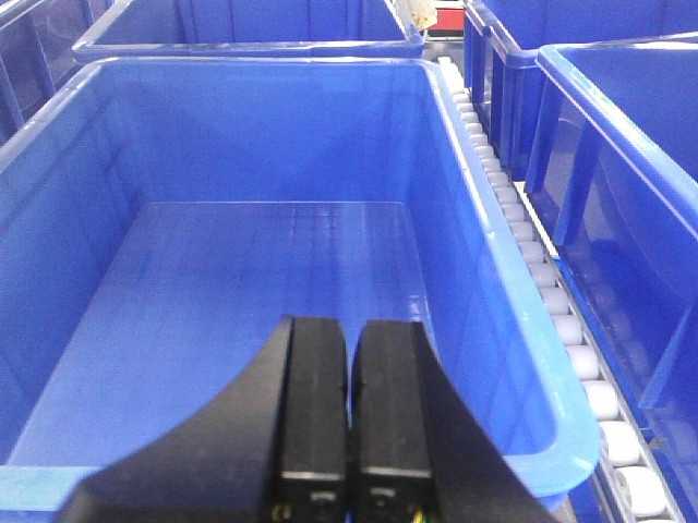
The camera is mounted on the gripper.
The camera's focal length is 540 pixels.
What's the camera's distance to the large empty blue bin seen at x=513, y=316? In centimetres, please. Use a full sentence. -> The depth of the large empty blue bin seen at x=513, y=316 is 24.2 centimetres.
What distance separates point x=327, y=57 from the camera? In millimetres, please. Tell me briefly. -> Point x=327, y=57 sits 508 millimetres from the camera.
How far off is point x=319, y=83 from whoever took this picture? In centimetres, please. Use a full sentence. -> Seen from the camera, point x=319, y=83 lies at a depth of 50.5 centimetres.
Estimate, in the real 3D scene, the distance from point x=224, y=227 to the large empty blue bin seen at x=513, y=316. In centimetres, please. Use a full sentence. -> Measured point to point, point x=224, y=227 and the large empty blue bin seen at x=513, y=316 are 36.4 centimetres apart.
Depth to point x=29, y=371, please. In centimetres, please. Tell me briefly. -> Point x=29, y=371 lies at roughly 36.9 centimetres from the camera.
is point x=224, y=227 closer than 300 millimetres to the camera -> no
